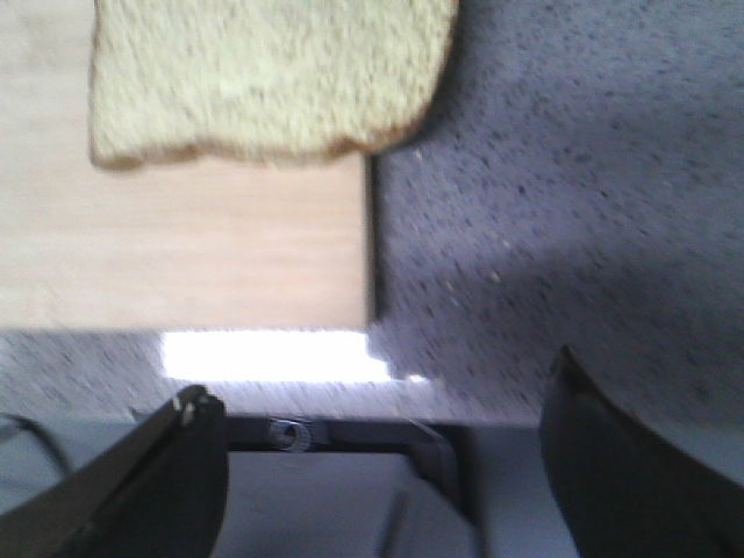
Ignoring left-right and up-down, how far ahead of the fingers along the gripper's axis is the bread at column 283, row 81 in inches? 5 inches.
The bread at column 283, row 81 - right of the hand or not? No.
